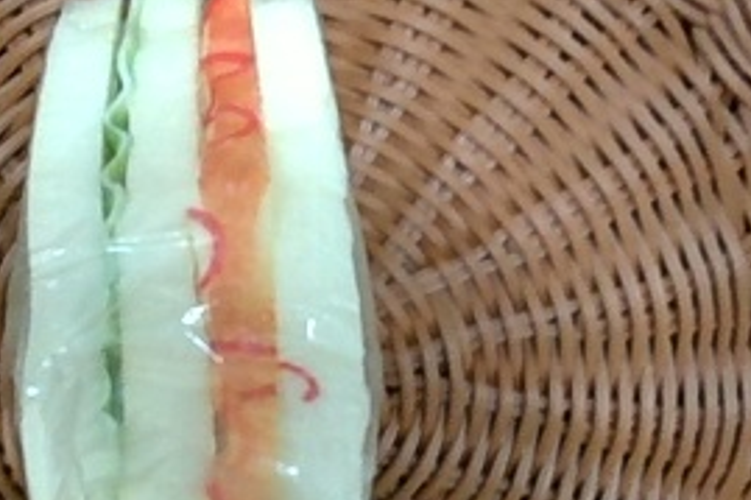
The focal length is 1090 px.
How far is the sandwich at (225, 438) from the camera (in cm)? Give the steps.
Actual span ~ 4.6 cm
Opposite edges: (20, 438), (372, 438)
Apparent span = 372 - 20 = 352 px
Depth = focal length * actual span / apparent span = 1090 * 4.6 / 352 = 14.2 cm
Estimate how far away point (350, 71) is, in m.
0.22
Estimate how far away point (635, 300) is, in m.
0.22
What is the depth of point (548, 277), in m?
0.22
